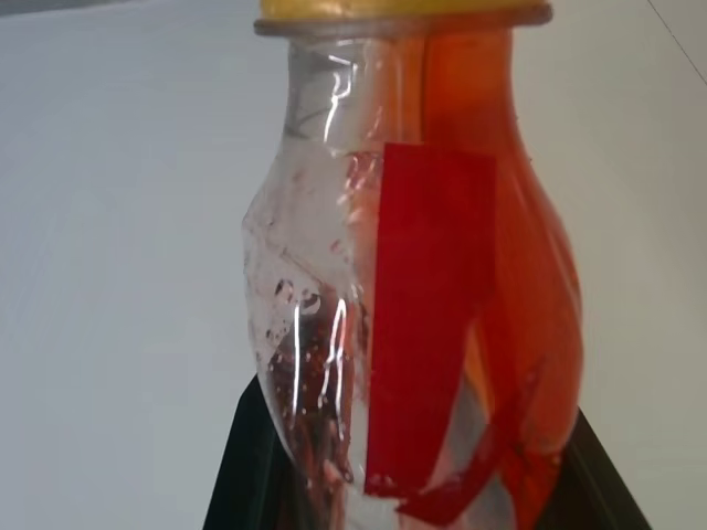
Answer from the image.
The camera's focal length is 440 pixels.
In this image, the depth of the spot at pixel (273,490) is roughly 6.0 centimeters.
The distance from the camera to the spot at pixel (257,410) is 7.0 centimeters.
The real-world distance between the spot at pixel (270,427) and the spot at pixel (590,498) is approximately 4.7 centimeters.
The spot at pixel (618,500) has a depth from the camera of 6.1 centimeters.
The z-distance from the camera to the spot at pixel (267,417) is 6.8 centimeters.
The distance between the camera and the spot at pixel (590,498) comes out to 6.1 centimeters.
